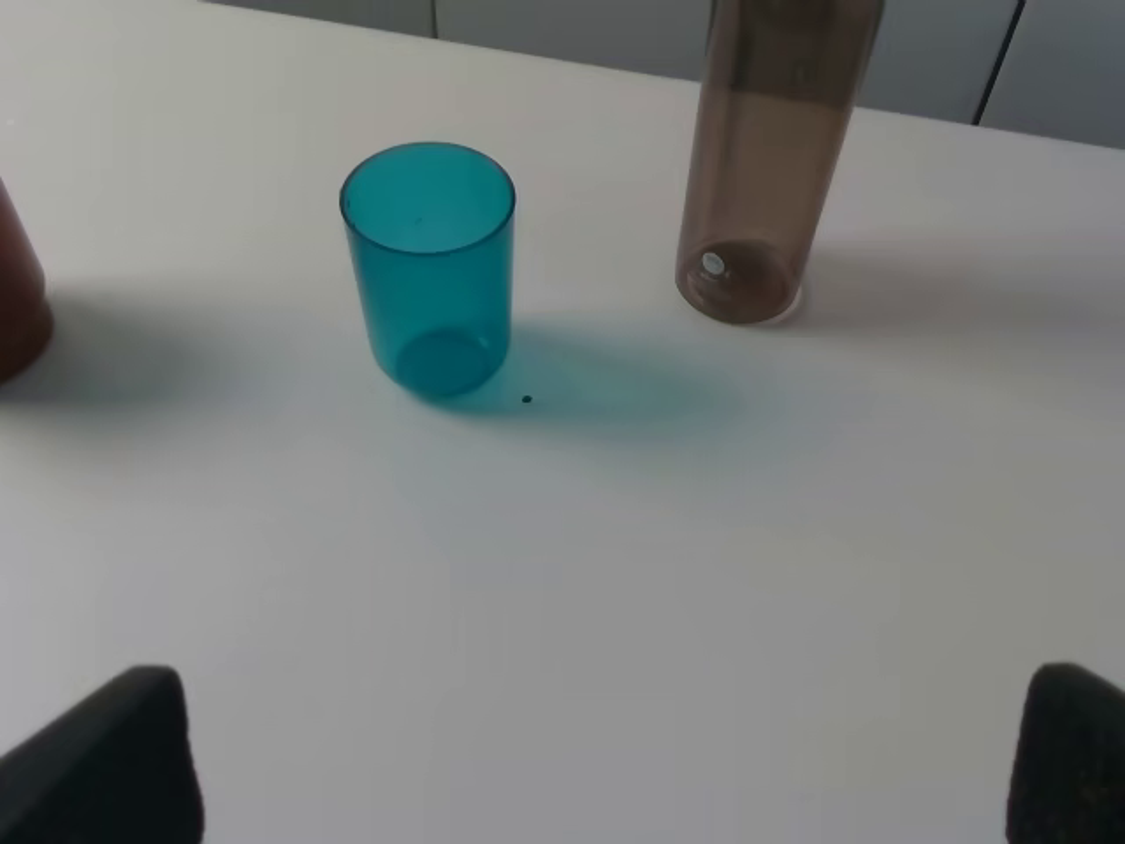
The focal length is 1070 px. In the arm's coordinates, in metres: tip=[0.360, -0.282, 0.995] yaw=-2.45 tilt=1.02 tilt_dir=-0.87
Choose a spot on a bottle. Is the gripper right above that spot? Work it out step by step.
Bottle: pixel (772, 152)
Spot straight below the gripper: below the image
Error right in the image ~ 0.092 m
Error up in the image ~ 0.306 m
Image right, in the arm's axes = (cos(yaw), sin(yaw)) = (cos(-2.45), sin(-2.45)) = (-0.770, -0.638)
Image up, in the arm's axes = (-sin(yaw), cos(yaw)) = (0.638, -0.770)
Move = error right * image right + error up * image up = 0.092 * (-0.770, -0.638) + 0.306 * (0.638, -0.770) = (0.124, -0.294) m
Goal = tip + move = (0.360, -0.282) + (0.124, -0.294) = (0.484, -0.576) m
Distance to move = sqrt(0.124**2 + (-0.294)**2) = 0.319 m
Lined up (within 0.02 m)? 0.319 >= 0.02, so no
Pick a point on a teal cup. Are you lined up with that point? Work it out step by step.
Teal cup: pixel (428, 264)
Spot straight below the gripper: below the image
Error right in the image ~ -0.046 m
Error up in the image ~ 0.245 m
Image right, in the arm's axes = (cos(yaw), sin(yaw)) = (cos(-2.45), sin(-2.45)) = (-0.770, -0.638)
Image up, in the arm's axes = (-sin(yaw), cos(yaw)) = (0.638, -0.770)
Move = error right * image right + error up * image up = -0.046 * (-0.770, -0.638) + 0.245 * (0.638, -0.770) = (0.192, -0.159) m
Goal = tip + move = (0.360, -0.282) + (0.192, -0.159) = (0.552, -0.441) m
Distance to move = sqrt(0.192**2 + (-0.159)**2) = 0.249 m
Lined up (within 0.02 m)? 0.249 >= 0.02, so no
